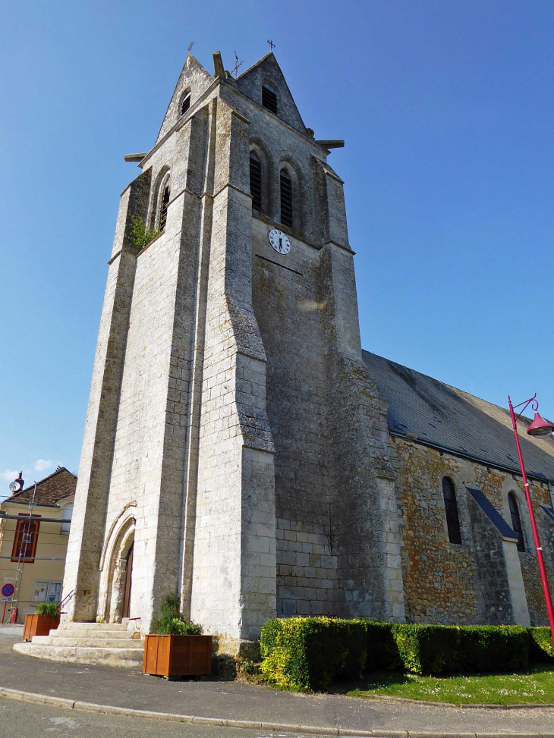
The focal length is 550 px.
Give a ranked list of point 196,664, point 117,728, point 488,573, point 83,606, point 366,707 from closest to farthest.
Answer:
point 117,728 → point 366,707 → point 196,664 → point 83,606 → point 488,573

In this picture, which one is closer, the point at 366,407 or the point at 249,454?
the point at 249,454

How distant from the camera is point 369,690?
8.17 m

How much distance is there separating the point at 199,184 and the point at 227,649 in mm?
11687

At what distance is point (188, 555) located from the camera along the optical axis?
36.4 feet

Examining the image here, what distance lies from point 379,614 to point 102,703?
683 cm

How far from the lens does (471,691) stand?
8.16 metres

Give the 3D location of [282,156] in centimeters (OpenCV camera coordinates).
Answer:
(19, -712, 1844)

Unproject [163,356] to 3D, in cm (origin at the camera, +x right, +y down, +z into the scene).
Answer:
(-267, -30, 1296)

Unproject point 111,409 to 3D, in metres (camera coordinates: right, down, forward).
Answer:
(-4.46, 1.10, 14.80)

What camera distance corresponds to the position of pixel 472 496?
17062 millimetres

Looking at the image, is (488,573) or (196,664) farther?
(488,573)

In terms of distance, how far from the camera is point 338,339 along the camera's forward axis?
1555cm

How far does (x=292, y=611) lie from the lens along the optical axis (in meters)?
12.0

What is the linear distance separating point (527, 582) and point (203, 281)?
45.2ft

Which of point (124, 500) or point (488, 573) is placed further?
point (488, 573)

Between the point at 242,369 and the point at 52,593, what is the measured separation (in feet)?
66.1

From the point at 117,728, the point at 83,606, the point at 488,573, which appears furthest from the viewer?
the point at 488,573

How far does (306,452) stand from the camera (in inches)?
547

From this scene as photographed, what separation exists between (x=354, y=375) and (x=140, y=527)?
660 cm

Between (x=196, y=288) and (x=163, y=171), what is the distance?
6231 mm

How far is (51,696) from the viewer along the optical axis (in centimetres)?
699

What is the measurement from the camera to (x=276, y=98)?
64.6 ft
